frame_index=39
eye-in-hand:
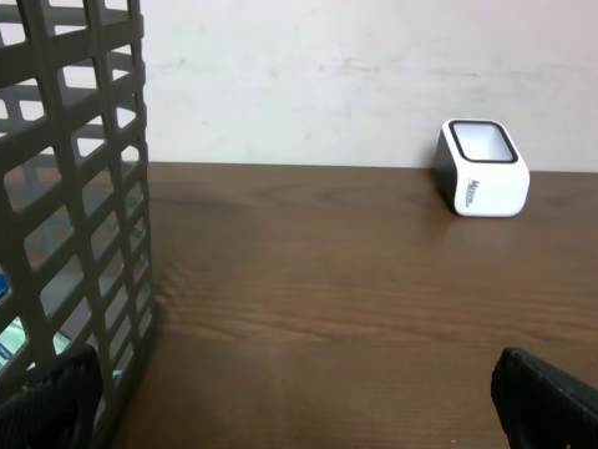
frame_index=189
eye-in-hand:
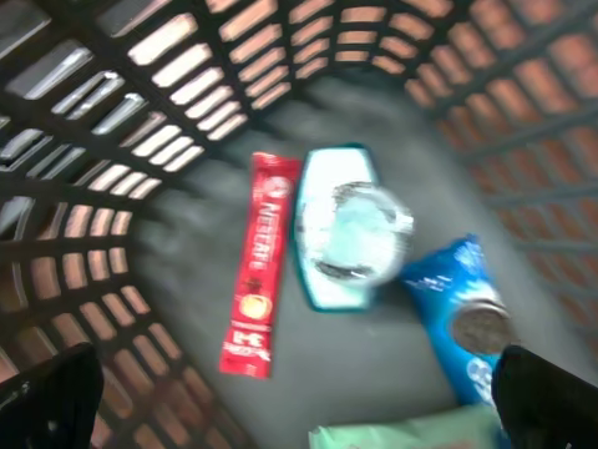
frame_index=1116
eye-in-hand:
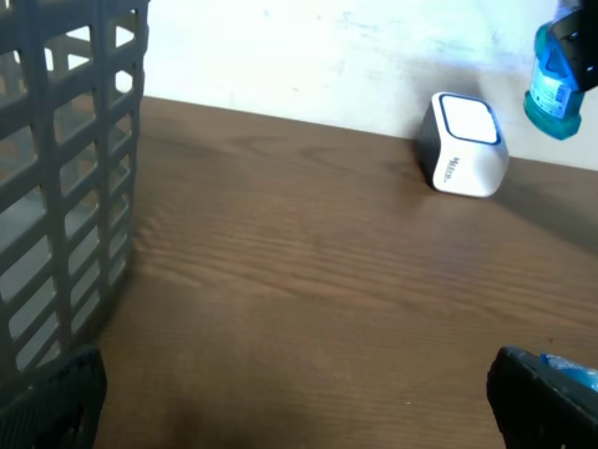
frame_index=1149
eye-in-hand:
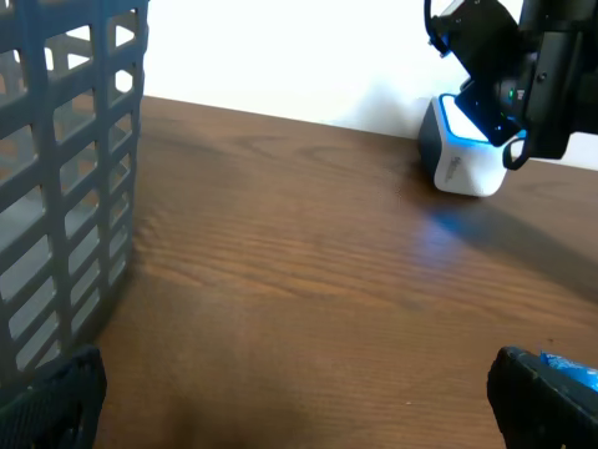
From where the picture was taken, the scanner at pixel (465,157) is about 19 inches away.
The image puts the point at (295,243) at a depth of 15 inches.
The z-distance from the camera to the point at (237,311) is 12 inches.
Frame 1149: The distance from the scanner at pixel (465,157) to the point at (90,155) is 16 inches.
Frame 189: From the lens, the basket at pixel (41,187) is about 7 inches away.
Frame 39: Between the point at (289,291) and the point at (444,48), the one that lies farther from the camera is the point at (444,48).
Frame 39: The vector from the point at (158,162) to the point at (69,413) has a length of 22 inches.
